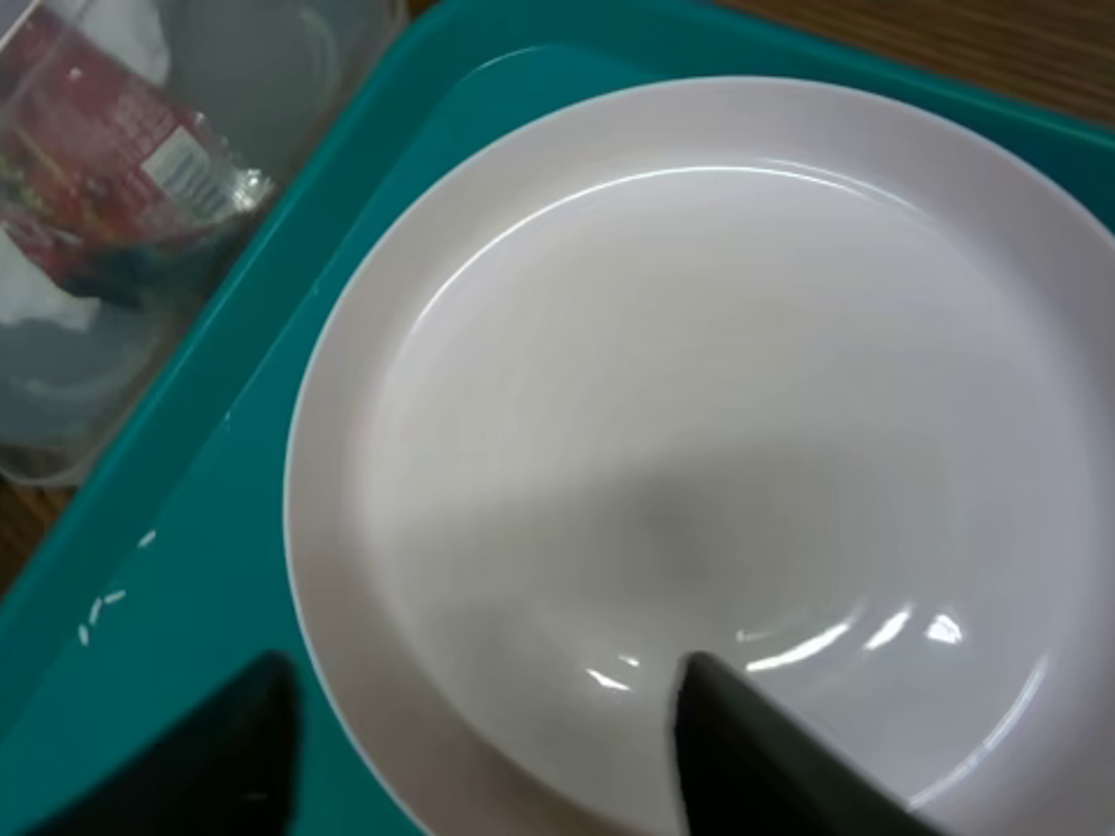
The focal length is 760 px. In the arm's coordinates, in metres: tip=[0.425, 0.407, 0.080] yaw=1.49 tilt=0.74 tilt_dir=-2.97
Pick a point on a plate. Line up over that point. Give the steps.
Plate: pixel (756, 398)
Where the gripper would land: (559, 667)
Error right in the picture ≈ 0.047 m
Error up in the picture ≈ 0.061 m
Picture right, in the arm's axes = (cos(yaw), sin(yaw)) = (cos(1.49), sin(1.49)) = (0.081, 0.997)
Picture up, in the arm's axes = (-sin(yaw), cos(yaw)) = (-0.997, 0.081)
Move = error right * picture right + error up * picture up = 0.047 * (0.081, 0.997) + 0.061 * (-0.997, 0.081) = (-0.057, 0.052) m
New position = tip + move = (0.425, 0.407) + (-0.057, 0.052) = (0.368, 0.459) m
Distance to move = sqrt((-0.057)^2 + 0.052^2) = 0.077 m
Already lined up (within 0.02 m)? 0.077 >= 0.02, so no
